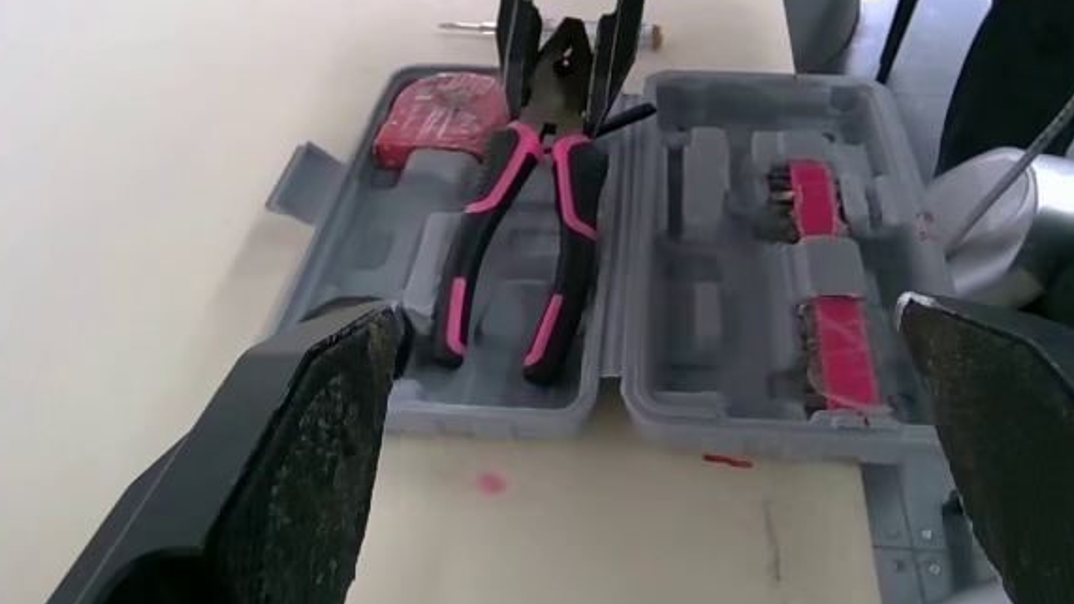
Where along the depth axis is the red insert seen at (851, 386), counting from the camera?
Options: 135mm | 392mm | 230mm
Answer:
230mm
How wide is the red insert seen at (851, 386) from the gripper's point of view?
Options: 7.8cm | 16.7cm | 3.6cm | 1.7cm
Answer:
1.7cm
